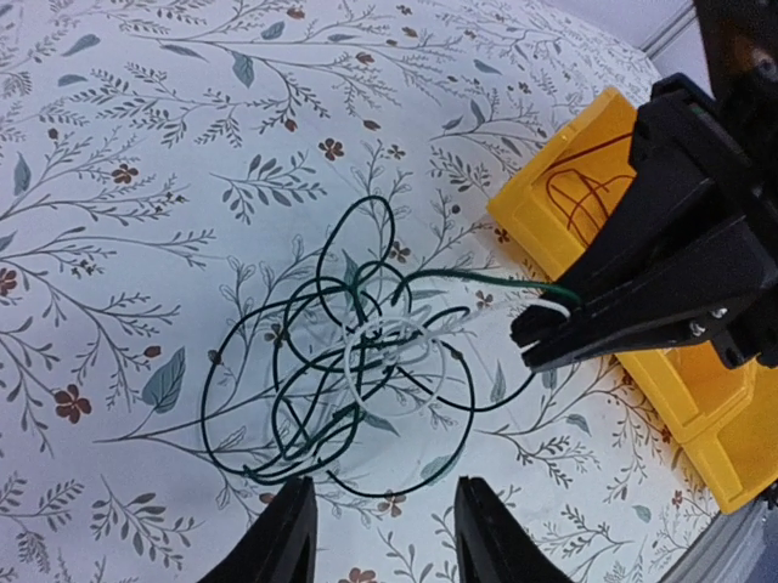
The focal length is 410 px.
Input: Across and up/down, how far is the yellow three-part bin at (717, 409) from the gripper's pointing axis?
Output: right: 24.9 cm, down: 9.8 cm
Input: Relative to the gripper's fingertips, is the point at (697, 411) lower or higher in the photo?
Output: higher
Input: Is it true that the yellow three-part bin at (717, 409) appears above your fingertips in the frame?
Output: yes
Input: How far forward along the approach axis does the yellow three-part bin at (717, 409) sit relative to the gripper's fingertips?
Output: approx. 10.9 cm
